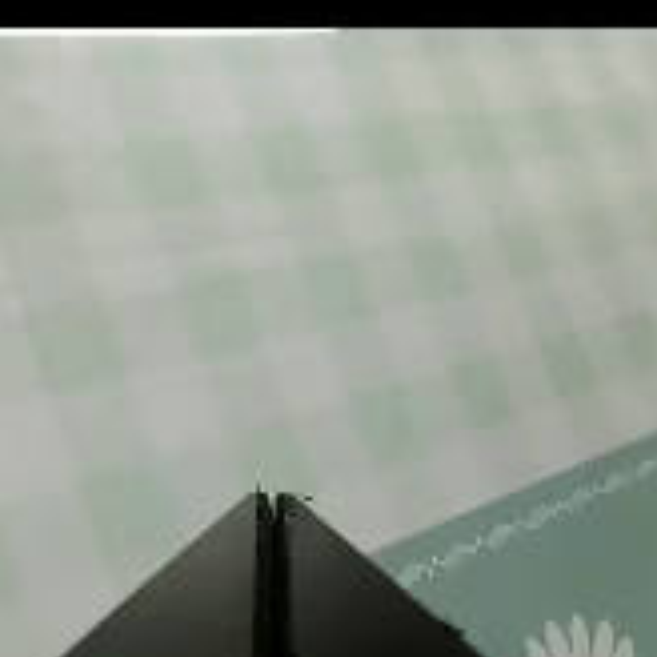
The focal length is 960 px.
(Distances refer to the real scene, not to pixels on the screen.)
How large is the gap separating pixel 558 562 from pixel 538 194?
242mm

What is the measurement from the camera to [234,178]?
512 millimetres

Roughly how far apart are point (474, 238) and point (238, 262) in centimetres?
17.1

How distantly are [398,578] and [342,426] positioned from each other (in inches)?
3.26

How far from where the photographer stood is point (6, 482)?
39.6 cm

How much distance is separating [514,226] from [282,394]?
0.22m

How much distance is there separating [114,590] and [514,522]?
0.24 metres

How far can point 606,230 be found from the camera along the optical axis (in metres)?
0.67

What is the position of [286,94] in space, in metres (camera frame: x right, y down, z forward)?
(-0.024, -0.132, 0.551)

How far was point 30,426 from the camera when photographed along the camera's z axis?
409 mm

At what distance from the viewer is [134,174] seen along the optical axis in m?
0.48

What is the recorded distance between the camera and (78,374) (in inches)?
16.90

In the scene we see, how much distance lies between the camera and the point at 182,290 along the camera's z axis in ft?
1.55

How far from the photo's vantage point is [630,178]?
2.318 feet

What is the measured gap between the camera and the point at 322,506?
47.6 centimetres

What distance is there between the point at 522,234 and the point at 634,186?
0.13 meters

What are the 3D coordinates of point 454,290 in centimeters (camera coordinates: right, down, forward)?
(7.4, -2.2, 57.4)

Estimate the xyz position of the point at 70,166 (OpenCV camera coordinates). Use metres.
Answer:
(-0.124, -0.078, 0.460)

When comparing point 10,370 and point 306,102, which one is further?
point 306,102

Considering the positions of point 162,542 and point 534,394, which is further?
point 534,394
